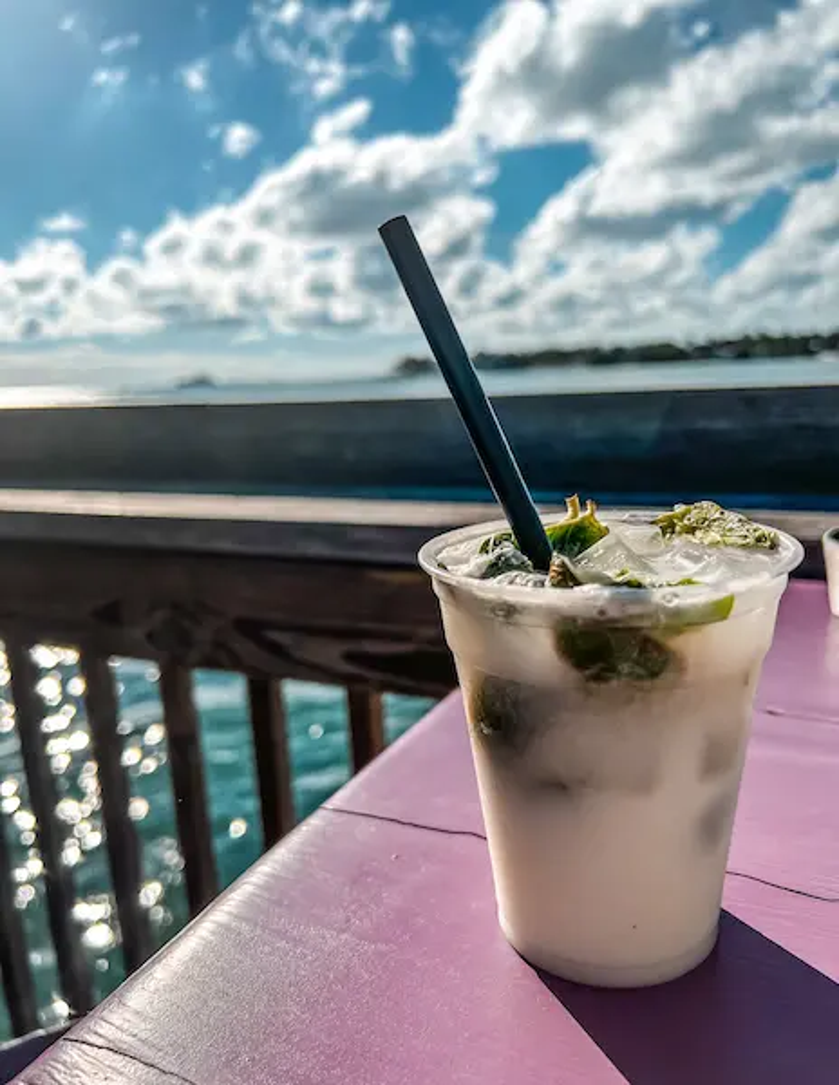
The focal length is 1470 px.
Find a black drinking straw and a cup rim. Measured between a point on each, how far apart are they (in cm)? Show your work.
Black drinking straw: pixel (465, 389), depth ≈ 39.9 cm
Cup rim: pixel (595, 592), depth ≈ 35.6 cm
Offset across the image ≈ 6.1 cm
Depth offset = 39.9 − 35.6 = 4.3 cm
Straight-line distance = √(offset across the image² + depth offset²) = √(6.1² + 4.3²) = 7.5 cm
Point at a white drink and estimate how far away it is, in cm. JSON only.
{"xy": [610, 758], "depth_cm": 37.2}
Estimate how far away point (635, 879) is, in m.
0.380
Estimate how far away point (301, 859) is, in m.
0.438
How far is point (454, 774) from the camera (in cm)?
49.7
